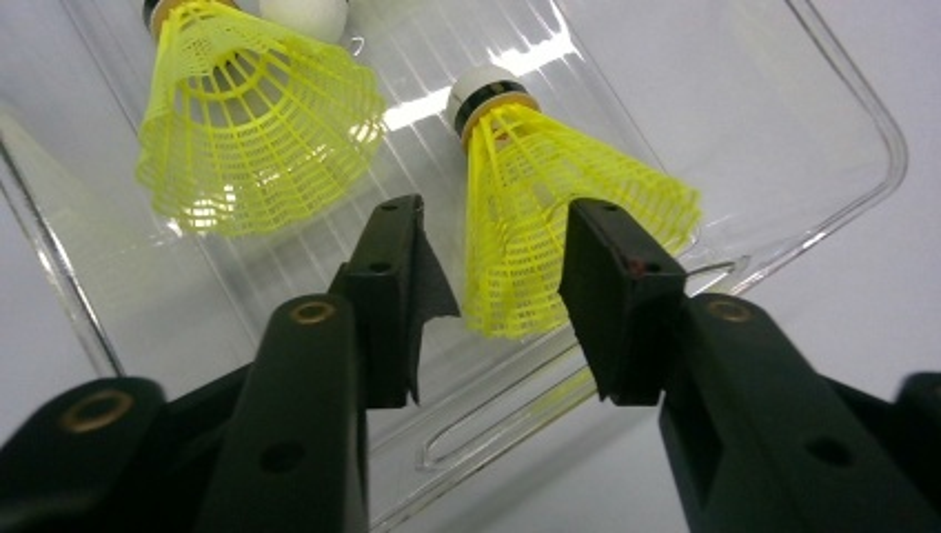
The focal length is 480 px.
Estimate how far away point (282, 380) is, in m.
0.062
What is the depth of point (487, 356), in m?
0.162
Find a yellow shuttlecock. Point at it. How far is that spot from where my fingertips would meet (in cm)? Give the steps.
Where the fingertips would meet: pixel (492, 246), depth: about 10.8 cm
Yellow shuttlecock: pixel (262, 125), depth: about 15.4 cm
Forward = object depth - fingertip depth = 15.4 - 10.8 = 4.6 cm
Right of the fingertips: about -7.1 cm
Down from the fingertips: about -4.1 cm
Distance = sqrt(forward^2 + right^2 + down^2) = sqrt(4.6^2 + (-7.1)^2 + (-4.1)^2) = 9.4 cm
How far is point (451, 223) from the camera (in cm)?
16.7
